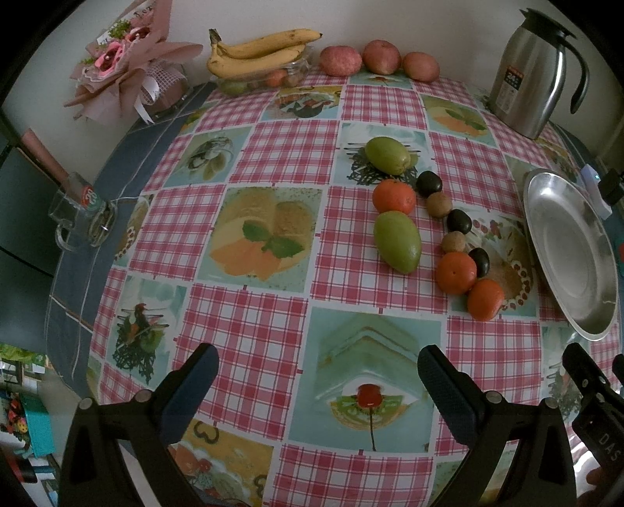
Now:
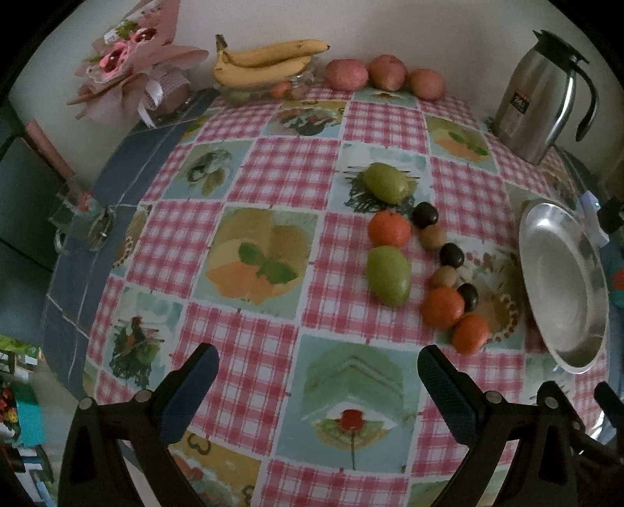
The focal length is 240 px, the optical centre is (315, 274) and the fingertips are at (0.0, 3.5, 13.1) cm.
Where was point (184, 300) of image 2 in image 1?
[188, 283]
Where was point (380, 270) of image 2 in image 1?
[389, 236]
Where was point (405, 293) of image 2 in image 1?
[416, 258]
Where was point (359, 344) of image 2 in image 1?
[372, 314]
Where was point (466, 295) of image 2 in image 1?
[477, 260]
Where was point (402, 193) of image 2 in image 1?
[404, 163]
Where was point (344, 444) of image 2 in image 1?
[362, 423]
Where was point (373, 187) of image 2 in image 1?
[374, 160]
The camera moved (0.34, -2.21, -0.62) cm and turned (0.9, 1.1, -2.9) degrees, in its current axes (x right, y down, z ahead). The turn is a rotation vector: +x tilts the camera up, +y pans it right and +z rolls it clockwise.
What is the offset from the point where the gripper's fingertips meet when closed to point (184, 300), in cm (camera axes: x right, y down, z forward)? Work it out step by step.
Match in image 1: (188, 283)
Lens distortion: too large to triangulate
Depth by eye ≈ 22.5 cm
Right of the camera ≈ -13.9 cm
Down from the camera ≈ 2.8 cm
Offset = (right, down, depth) − fingertips = (-13.9, 2.8, 22.5) − (0.0, 3.5, 13.1) = (-13.9, -0.7, 9.4) cm
Between the fingers? no
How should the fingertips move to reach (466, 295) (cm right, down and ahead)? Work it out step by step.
Match in image 1: (477, 260)
Lens distortion: too large to triangulate
Depth by eye ≈ 18.7 cm
Right of the camera ≈ 13.7 cm
Down from the camera ≈ 1.9 cm
Offset = (right, down, depth) − fingertips = (13.7, 1.9, 18.7) − (0.0, 3.5, 13.1) = (13.7, -1.6, 5.6) cm
Between the fingers? no
